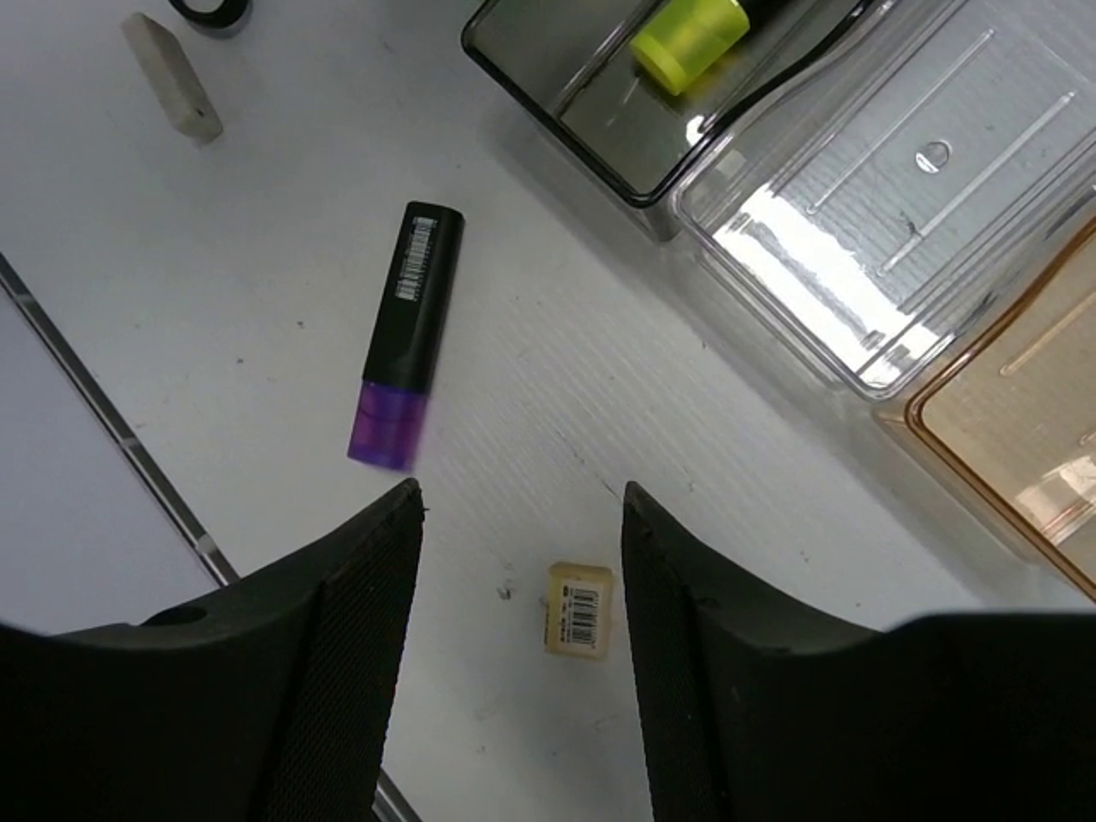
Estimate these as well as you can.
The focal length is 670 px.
Distance of the purple highlighter located at column 403, row 334 relative to the grey block located at column 172, row 76?
(A) 154 mm
(B) 276 mm
-> A
Distance of the tan-orange box located at column 1028, row 428 relative to the tan cube located at column 579, row 607?
(A) 162 mm
(B) 108 mm
-> A
I'm trying to tell which is farther from the camera, the grey block located at column 172, row 76 or the tan-orange box located at column 1028, row 428.
(A) the grey block
(B) the tan-orange box
-> A
How broad is the tan cube located at column 579, row 607?
-> 24 mm
Estimate the purple highlighter located at column 403, row 334's real width, not how big it looks in the image.
(A) 45 mm
(B) 27 mm
-> B
